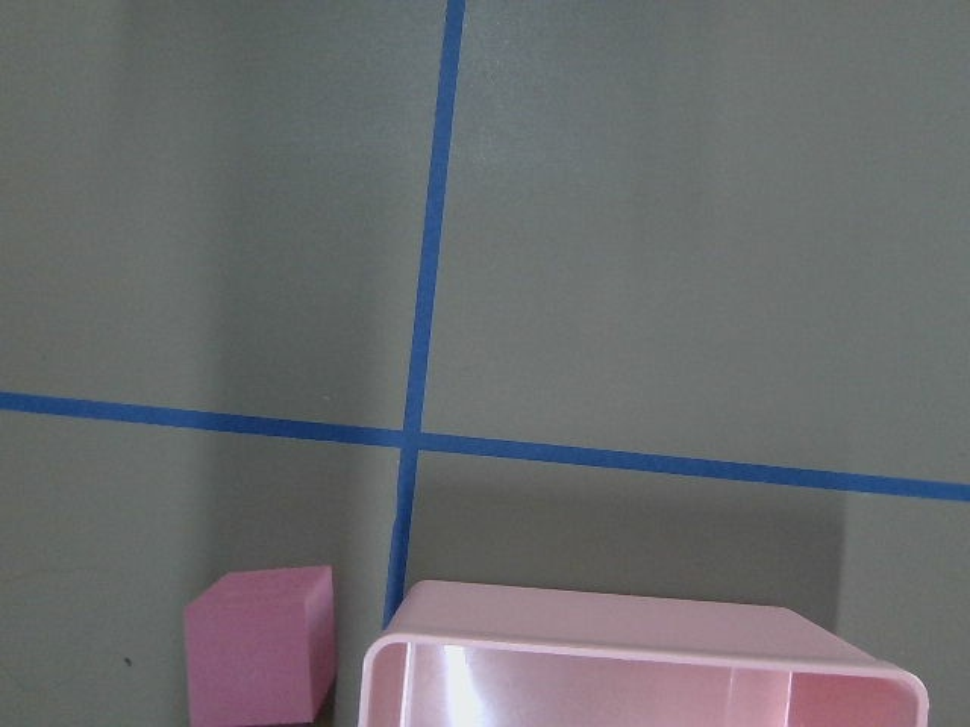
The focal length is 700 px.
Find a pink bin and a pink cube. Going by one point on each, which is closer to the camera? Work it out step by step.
Pink bin: at (517, 680), depth ~ 40.4 cm
Pink cube: at (261, 650), depth ~ 34.0 cm
Comparison: 34.0 < 40.4
Closer: pink cube
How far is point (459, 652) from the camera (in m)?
0.404
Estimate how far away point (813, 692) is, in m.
0.387
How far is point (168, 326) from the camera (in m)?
0.398
